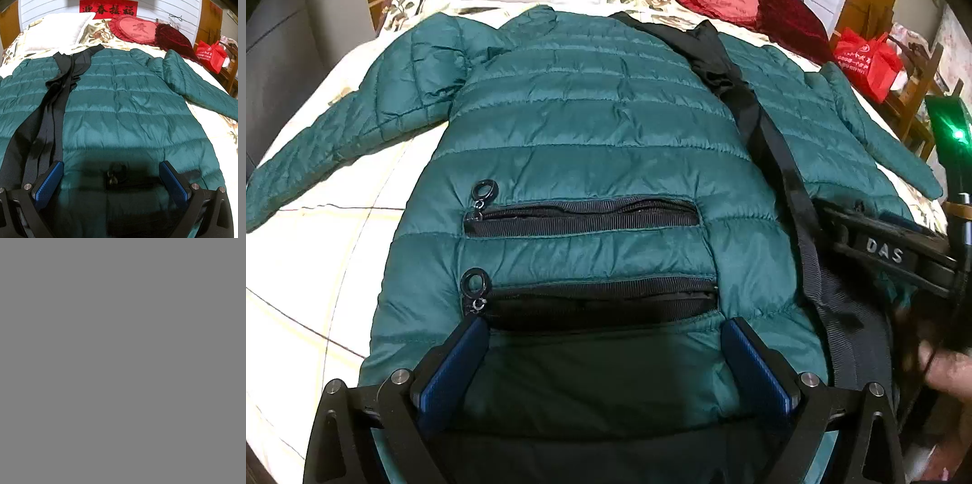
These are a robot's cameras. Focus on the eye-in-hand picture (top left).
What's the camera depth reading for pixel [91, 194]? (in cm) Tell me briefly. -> 7.8 centimetres, roughly.
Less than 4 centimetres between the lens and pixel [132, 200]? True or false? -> False.
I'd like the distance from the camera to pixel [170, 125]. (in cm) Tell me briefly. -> Roughly 13.9 centimetres from the viewpoint.
